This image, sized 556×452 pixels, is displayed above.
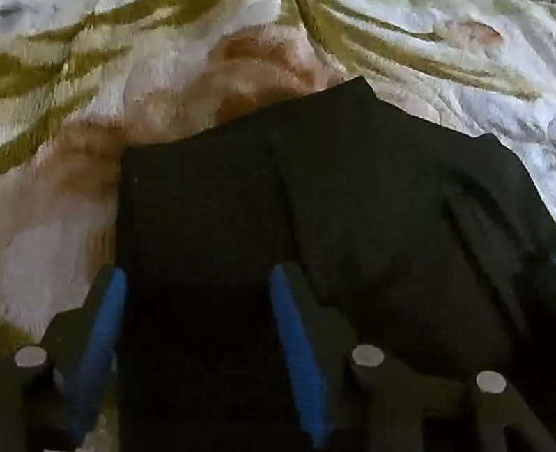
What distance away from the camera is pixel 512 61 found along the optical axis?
344mm

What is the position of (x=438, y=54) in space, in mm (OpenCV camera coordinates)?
(139, -135, 320)

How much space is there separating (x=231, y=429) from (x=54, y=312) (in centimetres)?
7.1

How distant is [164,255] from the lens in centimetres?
13.8

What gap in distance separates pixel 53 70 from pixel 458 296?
9.06 inches

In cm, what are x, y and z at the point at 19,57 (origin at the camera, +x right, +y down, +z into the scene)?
(-14.9, -9.6, 20.1)

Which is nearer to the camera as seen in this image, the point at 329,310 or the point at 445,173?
the point at 329,310

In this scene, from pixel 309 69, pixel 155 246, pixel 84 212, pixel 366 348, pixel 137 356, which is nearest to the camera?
pixel 366 348

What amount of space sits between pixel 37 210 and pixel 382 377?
145mm

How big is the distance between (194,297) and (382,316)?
0.205 feet

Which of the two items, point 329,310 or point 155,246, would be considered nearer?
point 329,310

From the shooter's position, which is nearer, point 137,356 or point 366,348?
point 366,348

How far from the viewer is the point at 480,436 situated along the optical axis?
64 mm

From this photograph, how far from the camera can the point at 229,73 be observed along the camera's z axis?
223 millimetres

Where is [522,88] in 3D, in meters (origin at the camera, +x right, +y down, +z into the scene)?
(0.219, -0.107, 0.316)

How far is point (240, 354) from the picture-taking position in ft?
0.413

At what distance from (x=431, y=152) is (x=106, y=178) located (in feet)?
0.489

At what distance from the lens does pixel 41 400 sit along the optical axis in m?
0.065

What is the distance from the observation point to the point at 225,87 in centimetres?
21.5

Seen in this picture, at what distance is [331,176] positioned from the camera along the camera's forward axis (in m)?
0.169

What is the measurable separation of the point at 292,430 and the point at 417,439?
0.206 feet

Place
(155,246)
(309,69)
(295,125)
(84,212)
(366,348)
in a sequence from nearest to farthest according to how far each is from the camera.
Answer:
1. (366,348)
2. (155,246)
3. (84,212)
4. (295,125)
5. (309,69)

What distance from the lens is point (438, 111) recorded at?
0.260 m
